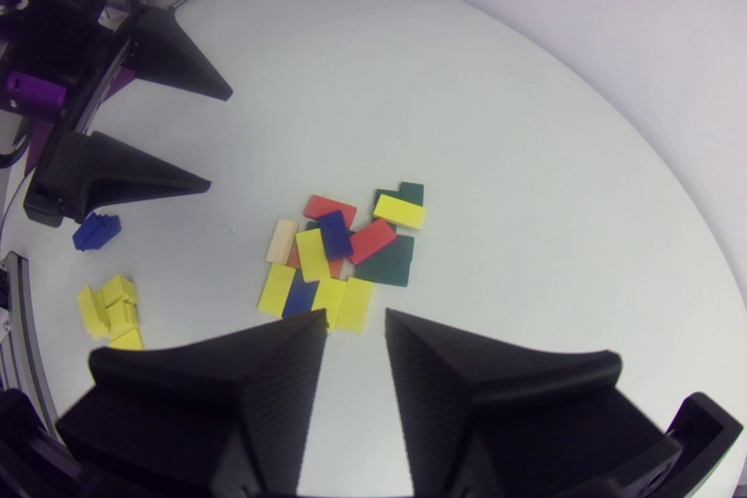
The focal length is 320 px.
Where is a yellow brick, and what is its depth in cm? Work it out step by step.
Pixel: (395, 209)
Edges: (376, 204), (423, 219)
Size in the image = √((423 - 376)² + (219 - 204)²) = 49 px
Real size ≈ 4.1 cm
Distance = focal length × real size / size in the image = 320 × 4.1 / 49 = 26.8 cm
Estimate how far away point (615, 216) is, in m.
0.28
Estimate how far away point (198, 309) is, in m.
0.24
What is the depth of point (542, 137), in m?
0.32
